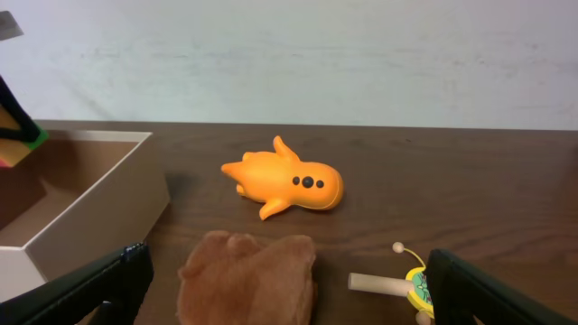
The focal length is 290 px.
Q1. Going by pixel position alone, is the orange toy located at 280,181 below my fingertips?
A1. no

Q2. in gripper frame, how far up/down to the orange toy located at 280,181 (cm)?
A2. 9.4 centimetres down

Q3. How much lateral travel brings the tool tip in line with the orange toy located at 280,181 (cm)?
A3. 0.9 centimetres to the left

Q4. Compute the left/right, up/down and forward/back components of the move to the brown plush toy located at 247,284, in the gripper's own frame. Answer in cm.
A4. 2.7 centimetres to the left, 9.3 centimetres down and 7.8 centimetres forward

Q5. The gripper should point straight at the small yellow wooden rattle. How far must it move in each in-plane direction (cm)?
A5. 11.2 centimetres to the right and 14.4 centimetres down

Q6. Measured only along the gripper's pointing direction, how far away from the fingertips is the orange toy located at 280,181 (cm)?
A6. about 23.4 centimetres

